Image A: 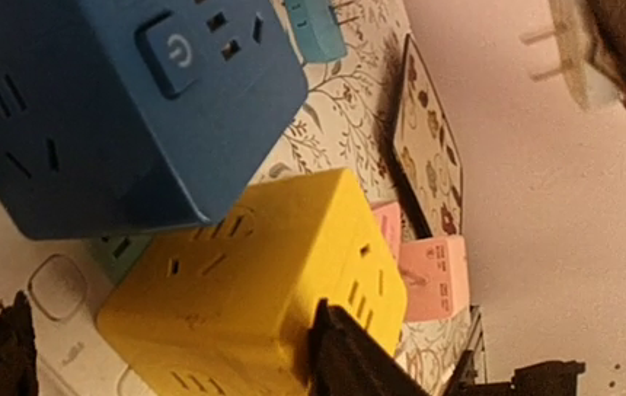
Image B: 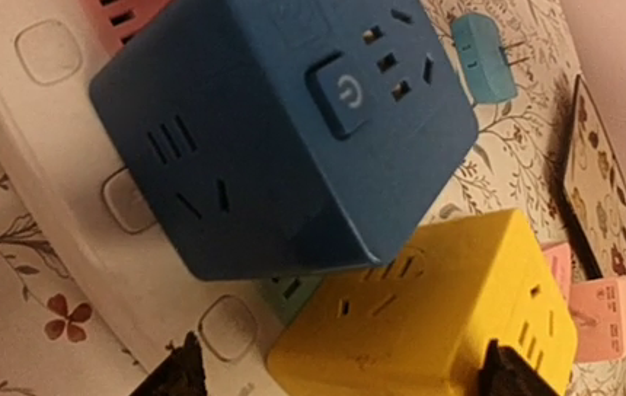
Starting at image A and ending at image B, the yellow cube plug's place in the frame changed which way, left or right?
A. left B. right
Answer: B
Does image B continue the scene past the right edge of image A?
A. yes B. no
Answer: B
